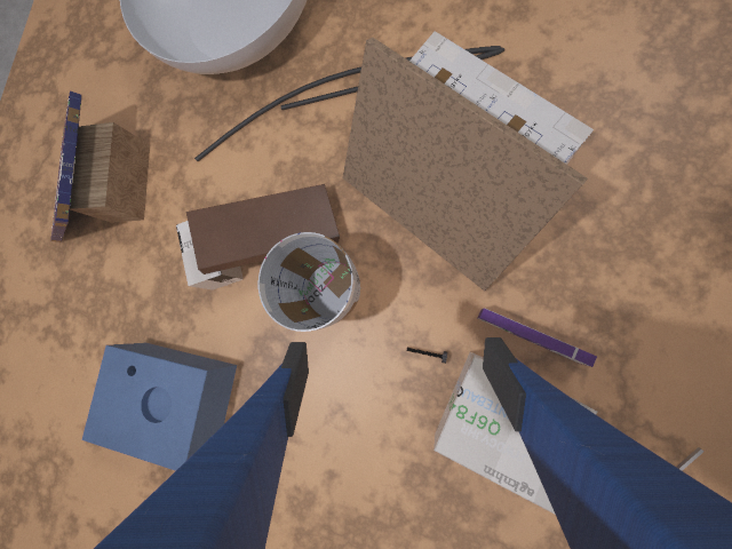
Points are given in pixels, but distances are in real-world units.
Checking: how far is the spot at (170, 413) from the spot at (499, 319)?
26.6 cm.
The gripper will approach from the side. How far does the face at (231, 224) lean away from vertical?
70°.
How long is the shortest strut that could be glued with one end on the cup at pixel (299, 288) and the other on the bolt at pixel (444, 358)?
5.4 cm.
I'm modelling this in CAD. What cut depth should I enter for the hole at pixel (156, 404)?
0.7 cm.
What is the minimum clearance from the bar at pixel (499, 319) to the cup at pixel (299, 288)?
9.3 cm.
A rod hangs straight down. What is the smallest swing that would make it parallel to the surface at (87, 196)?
90°.
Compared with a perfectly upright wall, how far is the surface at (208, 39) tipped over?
90°.
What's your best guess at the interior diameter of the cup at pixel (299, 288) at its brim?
6.7 cm.
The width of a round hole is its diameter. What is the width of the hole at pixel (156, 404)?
2.8 cm.
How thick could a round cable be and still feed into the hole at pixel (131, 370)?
0.9 cm.
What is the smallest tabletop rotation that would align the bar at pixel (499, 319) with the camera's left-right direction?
25°.
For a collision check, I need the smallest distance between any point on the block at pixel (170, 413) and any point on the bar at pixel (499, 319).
21.6 cm.
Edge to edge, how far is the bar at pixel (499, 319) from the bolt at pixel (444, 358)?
3.6 cm.
